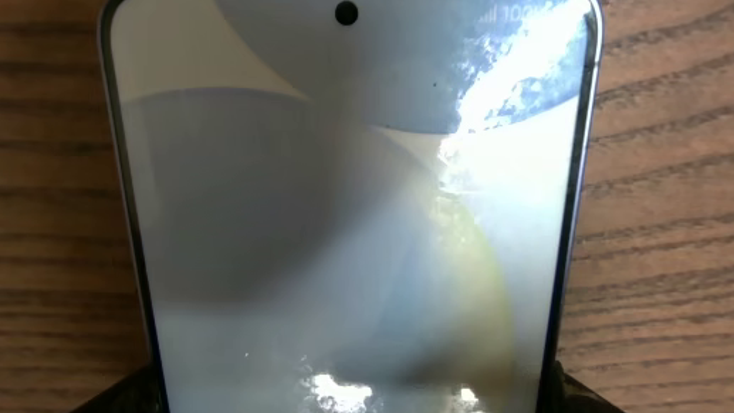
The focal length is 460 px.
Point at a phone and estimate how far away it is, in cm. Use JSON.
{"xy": [352, 111], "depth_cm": 6.7}
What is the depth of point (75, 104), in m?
0.078
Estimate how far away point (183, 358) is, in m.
0.081
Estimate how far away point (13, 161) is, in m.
0.080
